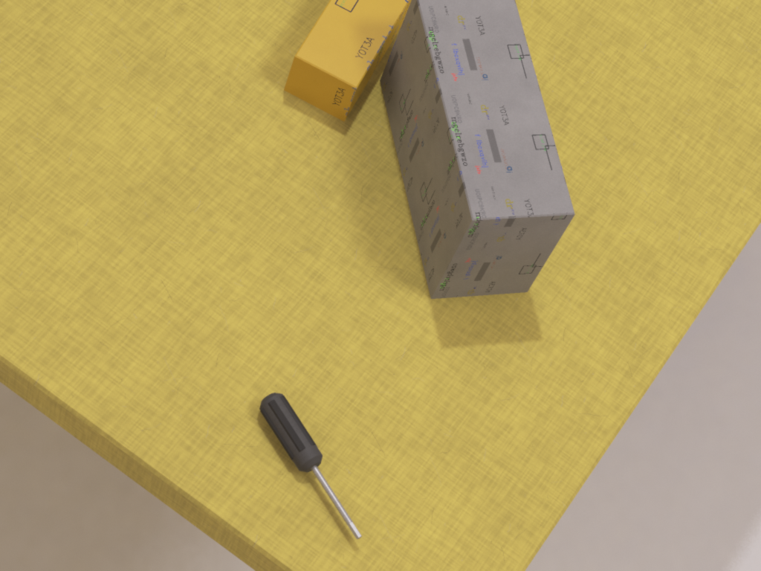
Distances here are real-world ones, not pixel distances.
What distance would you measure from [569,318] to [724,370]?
81.1 cm

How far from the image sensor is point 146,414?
42.09 inches

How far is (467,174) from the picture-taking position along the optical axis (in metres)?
1.082

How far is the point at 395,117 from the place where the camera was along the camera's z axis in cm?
119.3

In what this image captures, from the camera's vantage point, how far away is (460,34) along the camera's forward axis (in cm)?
113.1

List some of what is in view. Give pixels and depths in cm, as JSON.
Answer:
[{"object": "box", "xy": [474, 147], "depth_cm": 109.3}]

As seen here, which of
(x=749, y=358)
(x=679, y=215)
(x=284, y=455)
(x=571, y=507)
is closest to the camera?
(x=284, y=455)

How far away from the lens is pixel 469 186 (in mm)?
1078

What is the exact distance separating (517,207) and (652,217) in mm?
171

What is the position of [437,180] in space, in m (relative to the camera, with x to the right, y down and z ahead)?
(0.034, -0.063, 1.123)

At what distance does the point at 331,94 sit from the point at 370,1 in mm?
70

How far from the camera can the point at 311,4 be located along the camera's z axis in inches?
48.81

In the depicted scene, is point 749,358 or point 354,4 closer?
point 354,4

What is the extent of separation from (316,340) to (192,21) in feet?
0.787

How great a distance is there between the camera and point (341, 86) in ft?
3.845

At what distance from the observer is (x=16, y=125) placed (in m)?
1.143

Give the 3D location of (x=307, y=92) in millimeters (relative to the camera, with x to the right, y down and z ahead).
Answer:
(-47, -123, 1191)
